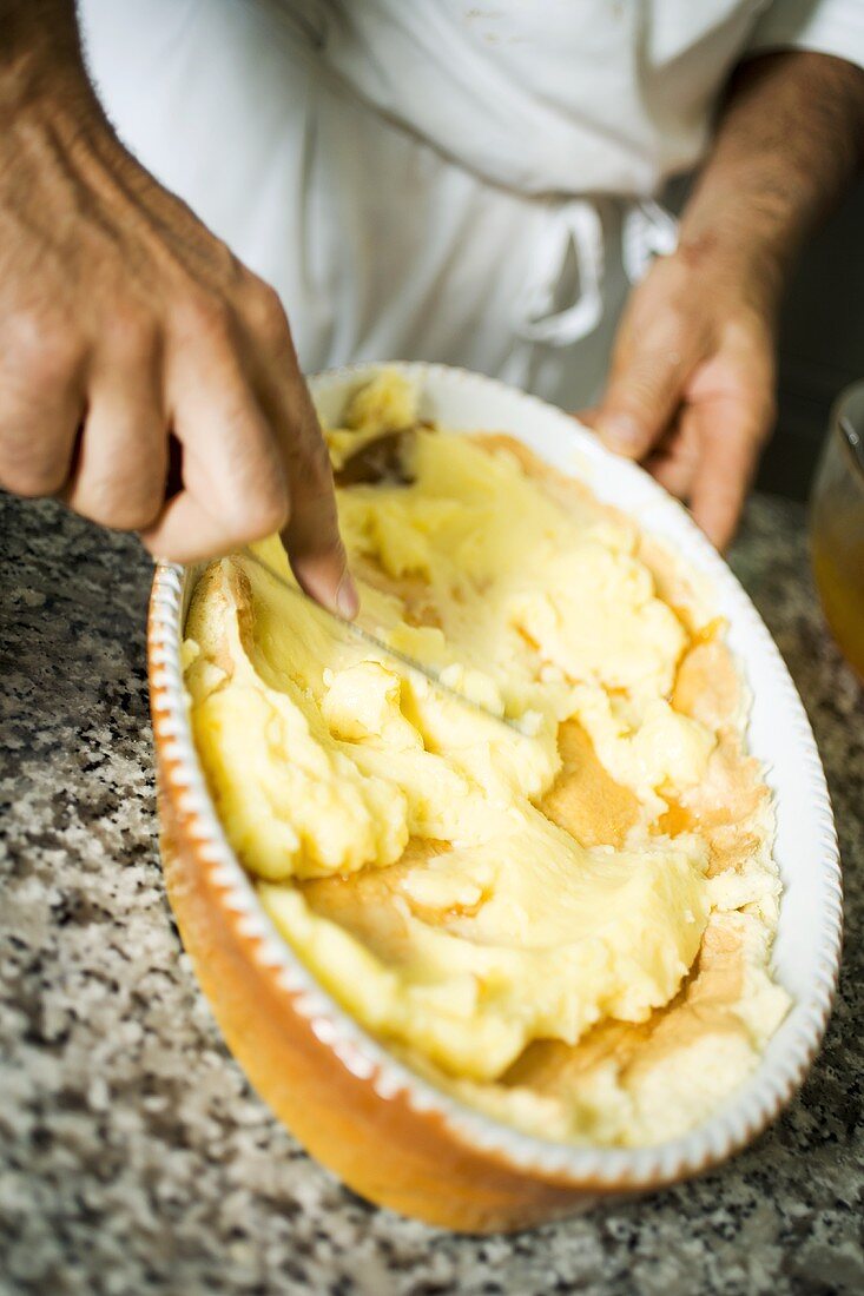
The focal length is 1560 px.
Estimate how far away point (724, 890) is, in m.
0.579
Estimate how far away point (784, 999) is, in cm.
52.7
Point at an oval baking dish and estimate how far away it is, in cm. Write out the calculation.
Pixel: (336, 1051)
Edge pixels: (408, 1214), (595, 442)
Apparent span = sqrt((595 - 408)^2 + (1214 - 442)^2) = 794 px
Physical span: about 24.4 cm
Distance = focal length * physical span / apparent span = 1560 * 24.4 / 794 = 47.9 cm
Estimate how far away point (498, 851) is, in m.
0.552
